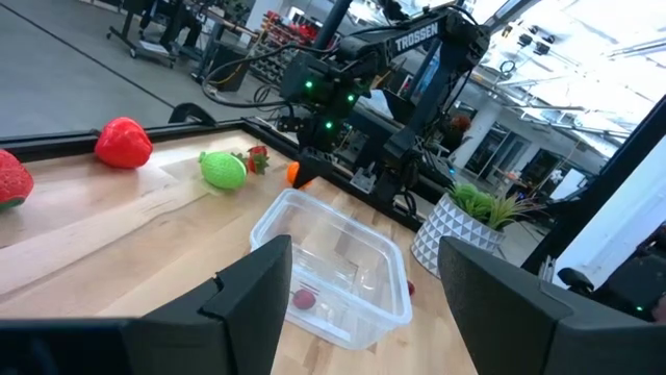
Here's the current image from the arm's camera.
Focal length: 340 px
Input: how far from the larger strawberry at column 17, row 182 are the gripper tips right now
(A) 77.5 centimeters (B) 170.5 centimeters (C) 35.2 centimeters
Output: C
